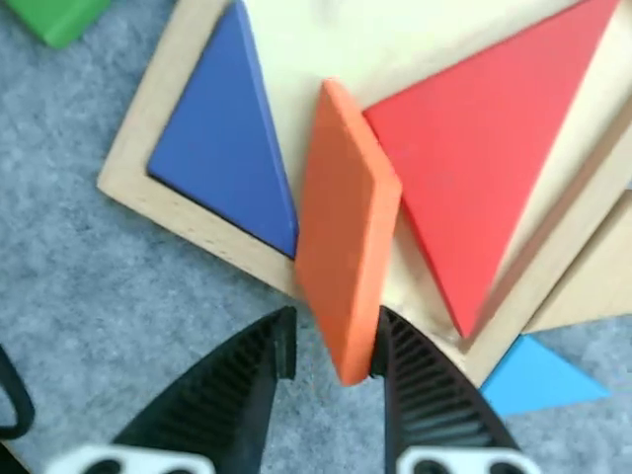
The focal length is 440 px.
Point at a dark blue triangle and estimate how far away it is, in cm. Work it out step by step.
Position in the image: (222, 143)
Opposite edges: (151, 156), (274, 127)
Span in the image = sqrt((274 - 151)**2 + (156 - 127)**2) = 126 px
Actual span ~ 3.2 cm
Distance from the camera = focal length * actual span / span in the image = 440 * 3.2 / 126 = 11.2 cm
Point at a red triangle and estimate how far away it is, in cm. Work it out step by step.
Position in the image: (484, 168)
Opposite edges: (383, 100), (541, 168)
Span in the image = sqrt((541 - 383)**2 + (168 - 100)**2) = 172 px
Actual span ~ 4.4 cm
Distance from the camera = focal length * actual span / span in the image = 440 * 4.4 / 172 = 11.3 cm
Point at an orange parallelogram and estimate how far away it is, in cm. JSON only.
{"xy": [346, 248], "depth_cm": 9.9}
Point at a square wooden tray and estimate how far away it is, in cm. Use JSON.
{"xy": [198, 238], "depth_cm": 11.8}
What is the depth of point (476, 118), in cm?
11.1
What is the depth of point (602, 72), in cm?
11.4
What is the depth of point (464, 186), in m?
0.114
